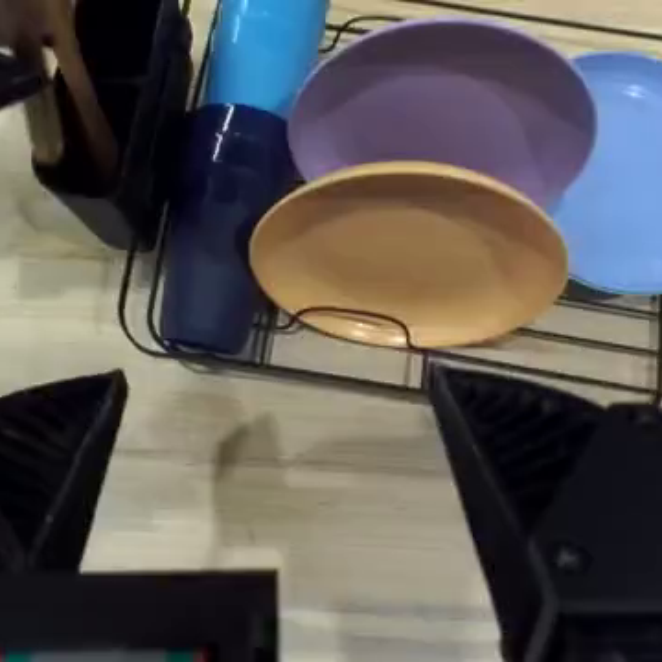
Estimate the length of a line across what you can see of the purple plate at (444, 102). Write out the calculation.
Physical span ≈ 16.1 cm
Opposite edges: (302, 88), (594, 124)
Apparent span = √((594 - 302)² + (124 - 88)²) = 294 px
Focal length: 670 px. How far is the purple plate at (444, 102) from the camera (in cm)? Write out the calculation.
Distance from the camera = focal length · physical span / apparent span = 670 · 16.1 / 294 = 36.7 cm
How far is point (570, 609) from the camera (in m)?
0.104
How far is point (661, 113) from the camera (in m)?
0.481
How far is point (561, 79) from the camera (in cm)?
35.1
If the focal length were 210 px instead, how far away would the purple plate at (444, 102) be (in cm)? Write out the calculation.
Distance from the camera = focal length · physical span / apparent span = 210 · 16.1 / 294 = 11.5 cm
